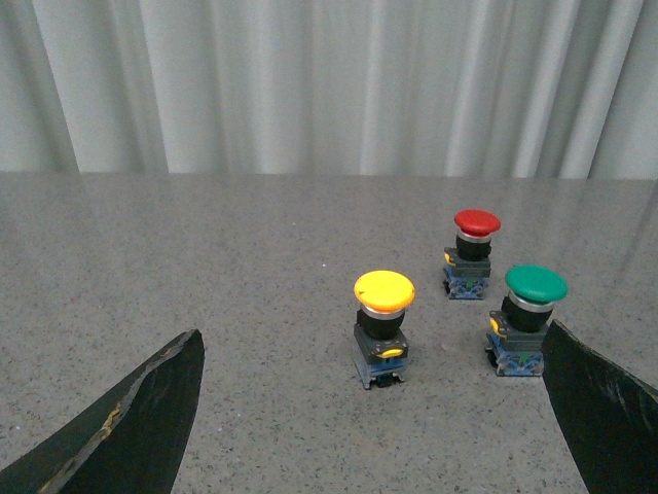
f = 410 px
If the green button at <536, 283> tows the yellow cap at <382, 290> behind it, which way is the pair heading in the image, right or left?
right

Viewing this photo upside down, on which side of the yellow cap at <382, 290> does the green button at <536, 283> appear: left or right?
left

If you counted objects on each side of the photo's vertical midline, which side's count, right or left, would include the red-capped button at <476, 221>?
right

